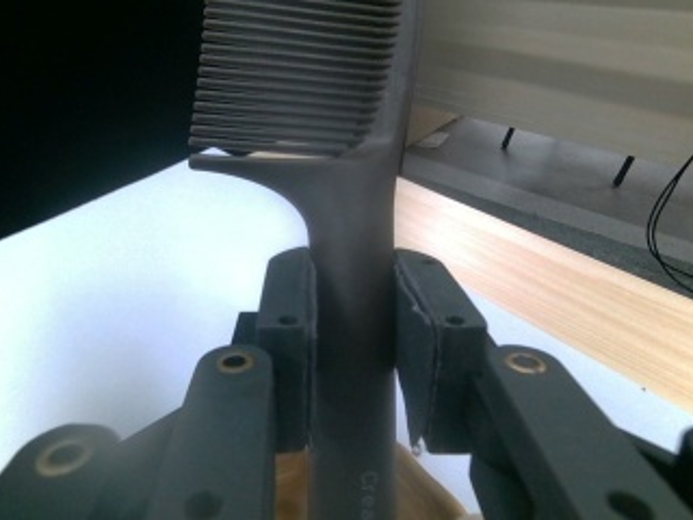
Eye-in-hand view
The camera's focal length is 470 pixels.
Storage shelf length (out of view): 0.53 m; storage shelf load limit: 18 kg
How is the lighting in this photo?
The contrast is strong, with a very bright white surface and a nearly black area at the upper left.
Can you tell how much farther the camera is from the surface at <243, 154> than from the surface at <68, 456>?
roughly 33mm
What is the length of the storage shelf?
0.53 m
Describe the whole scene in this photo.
A dark gripper with two jaws holds a dark comb upright by its handle, with the teeth at the top pointing left. Behind it are a bright white surface and a strip of light wood. A grey area with some thin black cable is visible on the right, and the upper left is very dark.
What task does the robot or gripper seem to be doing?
Gripping a comb by its handle
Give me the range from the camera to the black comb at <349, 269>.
roughly 87mm
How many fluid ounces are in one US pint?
16 fluid ounces
